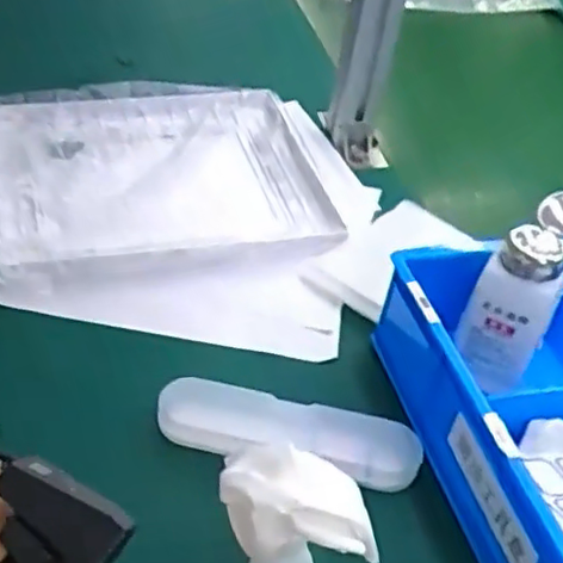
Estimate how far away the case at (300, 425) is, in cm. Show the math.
Endpoints: (158, 404), (422, 464)
Physical size ≈ 18.8 cm
Apparent size = √((422 − 158)² + (464 − 404)²) = 271 px
Focal length ≈ 780 px
Depth = focal length × physical size / apparent size = 780 × 18.8 / 271 = 54.1 cm
